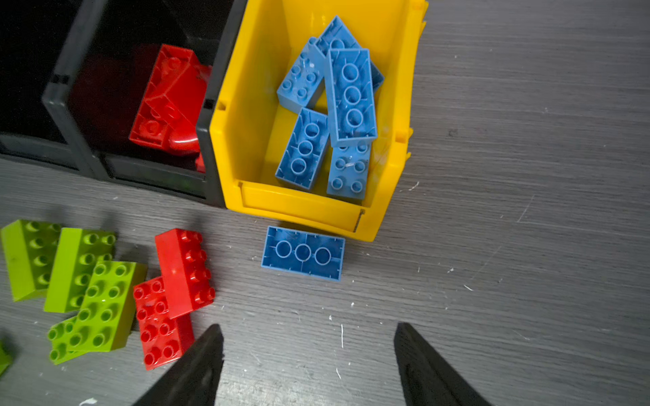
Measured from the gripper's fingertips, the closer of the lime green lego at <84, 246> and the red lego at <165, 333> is the red lego.
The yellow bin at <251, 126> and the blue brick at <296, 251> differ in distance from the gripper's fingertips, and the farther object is the yellow bin.
